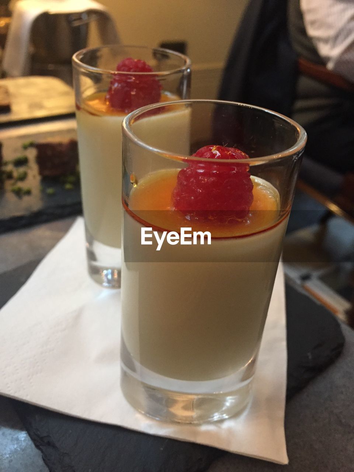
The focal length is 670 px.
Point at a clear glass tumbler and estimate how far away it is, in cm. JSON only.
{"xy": [191, 274], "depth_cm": 17.7}
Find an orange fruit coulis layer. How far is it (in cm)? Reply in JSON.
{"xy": [173, 220], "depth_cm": 17.5}
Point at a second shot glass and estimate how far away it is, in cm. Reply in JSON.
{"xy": [106, 135], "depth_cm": 23.0}
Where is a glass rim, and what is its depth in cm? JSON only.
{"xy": [200, 159], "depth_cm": 16.2}
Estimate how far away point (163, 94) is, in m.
0.235
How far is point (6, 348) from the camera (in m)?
0.216
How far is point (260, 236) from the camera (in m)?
0.175
